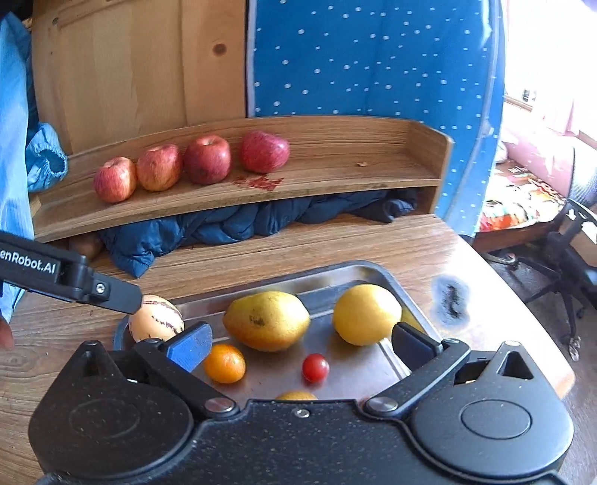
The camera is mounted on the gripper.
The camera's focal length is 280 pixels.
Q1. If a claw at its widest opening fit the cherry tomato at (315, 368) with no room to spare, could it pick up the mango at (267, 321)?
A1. no

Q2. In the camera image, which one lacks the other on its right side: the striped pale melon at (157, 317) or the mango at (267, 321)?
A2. the mango

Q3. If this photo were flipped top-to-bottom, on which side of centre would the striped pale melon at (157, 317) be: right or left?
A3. left

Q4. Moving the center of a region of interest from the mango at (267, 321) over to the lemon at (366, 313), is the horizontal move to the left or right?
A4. right

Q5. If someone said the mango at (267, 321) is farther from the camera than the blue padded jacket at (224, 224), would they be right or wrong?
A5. wrong

